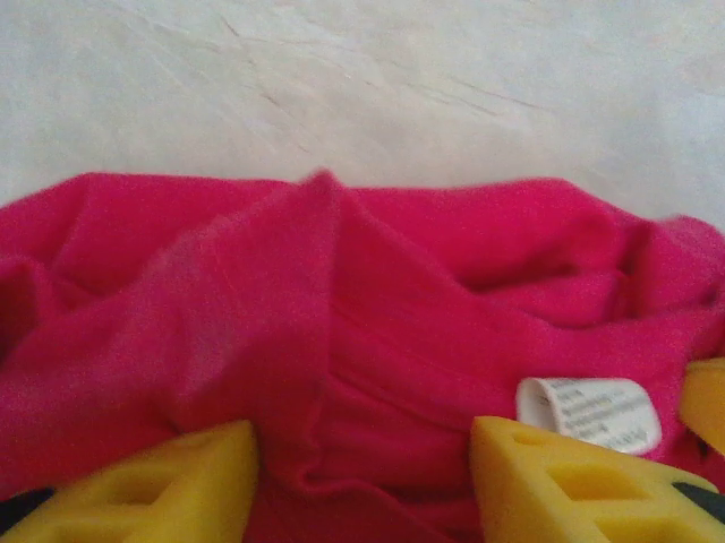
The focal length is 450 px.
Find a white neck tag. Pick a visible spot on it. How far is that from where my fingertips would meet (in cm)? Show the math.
Where the fingertips would meet: pixel (359, 441), depth ≈ 9.3 cm
White neck tag: pixel (589, 415), depth ≈ 9.2 cm
Ahead = object depth - fingertip depth = 9.2 - 9.3 = -0.1 cm
Right of the fingertips ≈ 4.8 cm
Down from the fingertips ≈ -0.5 cm
Total distance = √(ahead² + right² + down²) = √((-0.1)² + 4.8² + (-0.5)²) = 4.8 cm
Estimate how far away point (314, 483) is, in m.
0.089
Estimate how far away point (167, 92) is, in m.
0.102
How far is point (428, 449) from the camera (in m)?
0.094
